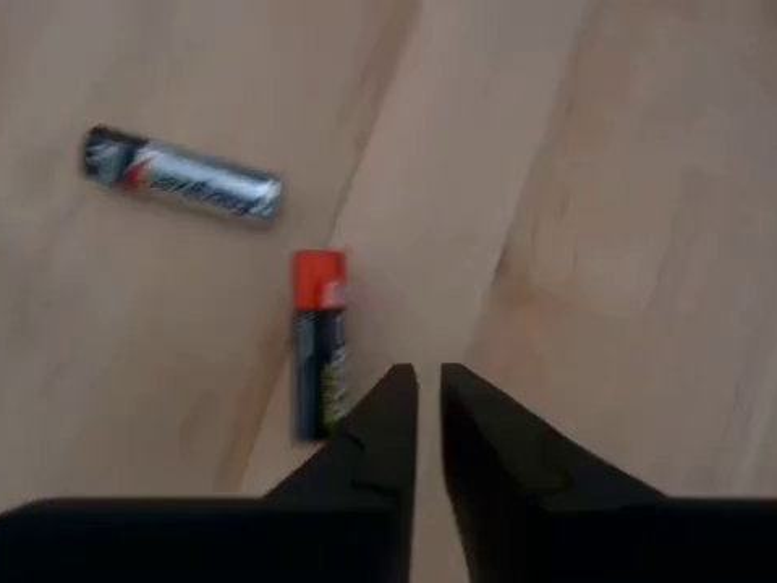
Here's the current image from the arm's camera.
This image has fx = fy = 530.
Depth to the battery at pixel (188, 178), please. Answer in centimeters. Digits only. 13.0
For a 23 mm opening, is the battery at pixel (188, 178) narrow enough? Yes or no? Yes.
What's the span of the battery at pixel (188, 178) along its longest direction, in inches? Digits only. 1.9
